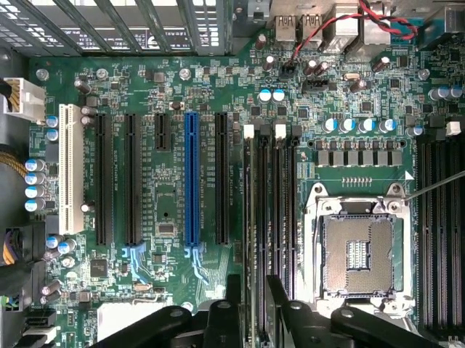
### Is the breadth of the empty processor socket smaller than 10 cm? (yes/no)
Yes.

